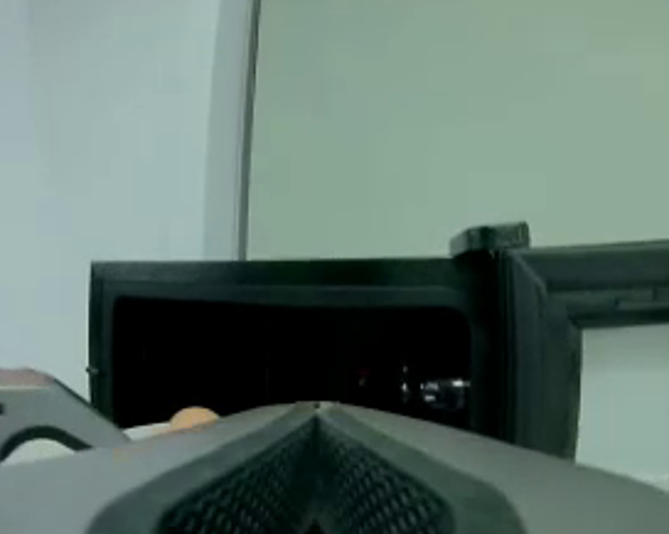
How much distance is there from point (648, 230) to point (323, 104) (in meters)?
0.973

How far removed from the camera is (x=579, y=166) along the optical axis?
34.35 inches

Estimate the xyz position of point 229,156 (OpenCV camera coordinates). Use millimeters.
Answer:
(-284, -297, 953)

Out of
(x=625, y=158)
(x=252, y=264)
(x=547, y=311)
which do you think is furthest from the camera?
(x=625, y=158)

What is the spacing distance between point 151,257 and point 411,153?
723mm

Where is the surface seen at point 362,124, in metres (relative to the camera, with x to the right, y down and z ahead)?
(0.080, -0.387, 0.963)

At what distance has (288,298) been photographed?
28.3 cm

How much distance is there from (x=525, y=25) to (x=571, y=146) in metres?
0.391

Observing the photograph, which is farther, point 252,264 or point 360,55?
point 360,55

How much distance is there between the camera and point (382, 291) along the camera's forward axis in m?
0.260

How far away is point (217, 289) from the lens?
0.301m

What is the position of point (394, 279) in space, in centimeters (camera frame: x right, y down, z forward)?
(4.2, 0.9, 25.8)

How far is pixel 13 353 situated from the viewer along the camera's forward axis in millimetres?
986

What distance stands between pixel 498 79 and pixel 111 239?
1151 mm

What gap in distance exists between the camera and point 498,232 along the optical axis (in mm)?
214

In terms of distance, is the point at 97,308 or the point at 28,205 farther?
the point at 28,205

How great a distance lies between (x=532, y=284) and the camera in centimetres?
18.8

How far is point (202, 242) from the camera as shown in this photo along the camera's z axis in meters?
0.840

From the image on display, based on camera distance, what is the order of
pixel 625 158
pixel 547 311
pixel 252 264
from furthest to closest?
1. pixel 625 158
2. pixel 252 264
3. pixel 547 311

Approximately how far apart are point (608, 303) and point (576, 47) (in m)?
1.105

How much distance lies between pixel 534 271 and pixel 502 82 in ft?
3.125

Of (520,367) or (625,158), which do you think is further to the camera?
(625,158)

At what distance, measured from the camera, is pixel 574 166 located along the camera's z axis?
87.5 cm
